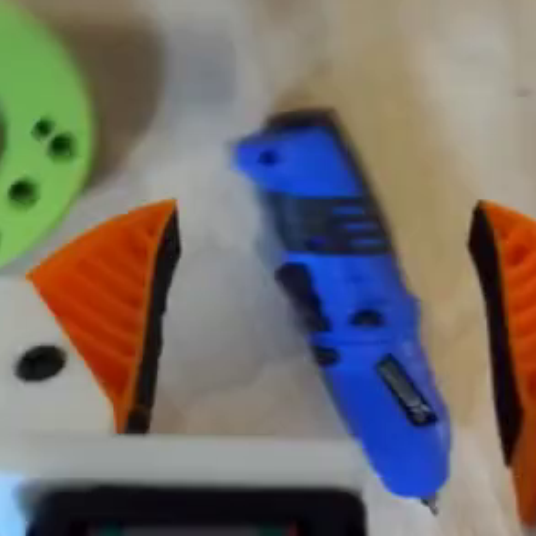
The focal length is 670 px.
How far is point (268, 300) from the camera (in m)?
0.304
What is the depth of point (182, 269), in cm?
27.8
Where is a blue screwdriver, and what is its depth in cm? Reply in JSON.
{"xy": [337, 308], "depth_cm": 27.8}
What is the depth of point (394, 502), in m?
0.375
